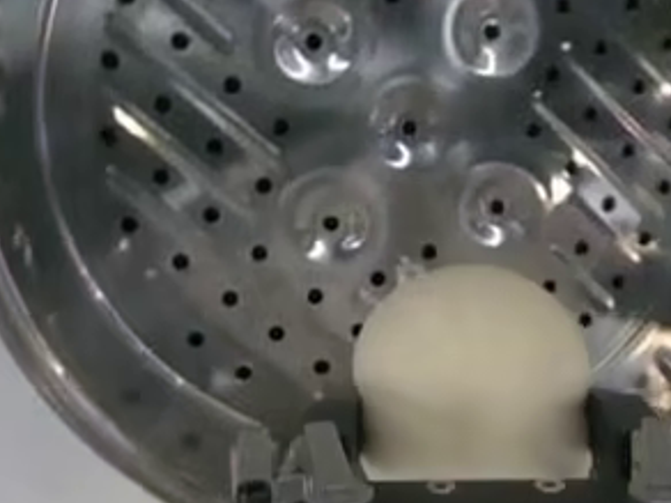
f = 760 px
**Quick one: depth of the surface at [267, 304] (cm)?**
32.8cm

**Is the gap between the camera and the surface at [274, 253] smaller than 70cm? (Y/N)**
Y

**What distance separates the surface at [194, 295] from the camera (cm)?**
32.5cm

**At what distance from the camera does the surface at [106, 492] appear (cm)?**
49.7cm

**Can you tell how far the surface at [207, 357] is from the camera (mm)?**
331mm

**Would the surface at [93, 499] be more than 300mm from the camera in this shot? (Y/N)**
Y

